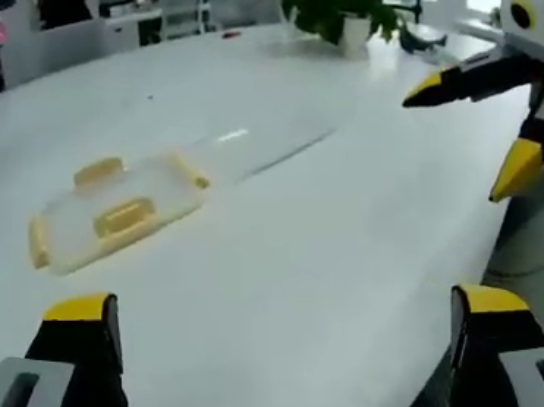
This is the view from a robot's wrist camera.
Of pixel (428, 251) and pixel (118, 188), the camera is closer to pixel (428, 251).
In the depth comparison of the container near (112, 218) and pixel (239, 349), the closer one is pixel (239, 349).
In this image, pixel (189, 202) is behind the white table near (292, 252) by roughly 0.05 meters.
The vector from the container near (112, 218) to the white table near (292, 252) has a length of 0.16 meters.
